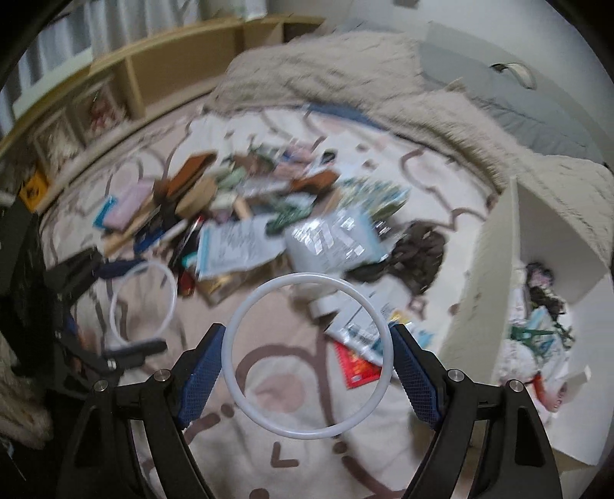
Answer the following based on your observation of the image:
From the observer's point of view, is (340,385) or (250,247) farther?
(250,247)

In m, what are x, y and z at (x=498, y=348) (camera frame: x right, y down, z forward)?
(0.116, 0.052, 0.103)

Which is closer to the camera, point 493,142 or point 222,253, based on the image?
point 222,253

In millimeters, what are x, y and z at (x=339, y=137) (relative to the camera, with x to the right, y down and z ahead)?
(64, -250, 422)

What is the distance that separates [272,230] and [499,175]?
399 mm

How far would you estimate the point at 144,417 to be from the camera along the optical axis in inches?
1.81

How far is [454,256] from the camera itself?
0.267 metres

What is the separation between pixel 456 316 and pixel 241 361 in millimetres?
226

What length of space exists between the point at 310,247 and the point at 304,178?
0.361 ft

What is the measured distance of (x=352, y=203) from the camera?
280mm

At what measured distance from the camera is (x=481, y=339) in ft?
0.430

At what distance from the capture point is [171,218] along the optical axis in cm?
28.2

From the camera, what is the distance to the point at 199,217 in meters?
0.275

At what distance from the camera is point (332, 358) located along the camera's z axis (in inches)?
8.03

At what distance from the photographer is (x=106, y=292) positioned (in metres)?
0.238

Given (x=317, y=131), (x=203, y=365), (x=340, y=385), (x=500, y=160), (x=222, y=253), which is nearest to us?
(x=203, y=365)

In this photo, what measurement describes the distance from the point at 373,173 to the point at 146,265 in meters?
0.344

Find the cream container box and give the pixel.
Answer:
[487, 276]
